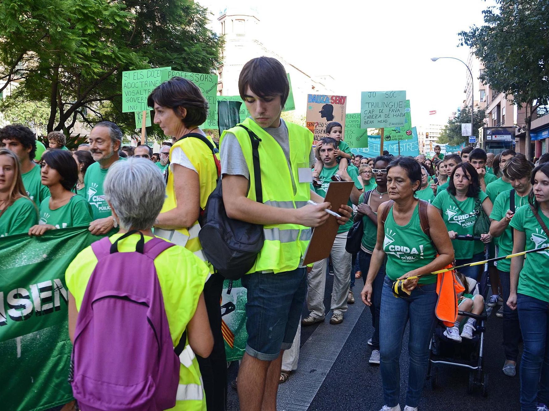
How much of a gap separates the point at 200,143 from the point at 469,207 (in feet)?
12.3

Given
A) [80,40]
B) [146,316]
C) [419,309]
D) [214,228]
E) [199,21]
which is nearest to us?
[146,316]

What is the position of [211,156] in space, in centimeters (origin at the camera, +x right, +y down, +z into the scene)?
(-35, -27, 273)

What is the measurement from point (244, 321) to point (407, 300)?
1.39 metres

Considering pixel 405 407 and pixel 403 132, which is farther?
pixel 403 132

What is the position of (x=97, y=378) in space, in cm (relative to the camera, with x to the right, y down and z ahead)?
(-58, 57, 160)

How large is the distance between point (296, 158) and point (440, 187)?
472 cm

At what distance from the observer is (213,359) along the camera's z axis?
2.68m

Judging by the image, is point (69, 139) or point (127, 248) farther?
point (69, 139)

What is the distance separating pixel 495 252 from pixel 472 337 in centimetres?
246

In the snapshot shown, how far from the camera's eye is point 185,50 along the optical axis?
21897mm

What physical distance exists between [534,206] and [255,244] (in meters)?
2.46

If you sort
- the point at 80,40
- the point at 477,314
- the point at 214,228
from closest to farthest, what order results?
the point at 214,228
the point at 477,314
the point at 80,40

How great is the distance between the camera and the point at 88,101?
22.0 metres

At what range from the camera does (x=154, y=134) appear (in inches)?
920

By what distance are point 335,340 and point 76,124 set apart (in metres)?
43.9

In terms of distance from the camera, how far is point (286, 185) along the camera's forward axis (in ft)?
8.26

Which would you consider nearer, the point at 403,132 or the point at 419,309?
the point at 419,309

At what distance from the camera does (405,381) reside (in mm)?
4294

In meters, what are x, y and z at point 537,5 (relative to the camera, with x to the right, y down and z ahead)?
(7.16, -5.46, 13.18)

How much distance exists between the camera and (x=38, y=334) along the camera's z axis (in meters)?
3.08

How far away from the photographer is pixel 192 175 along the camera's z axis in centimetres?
258

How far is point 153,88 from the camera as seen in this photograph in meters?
9.02
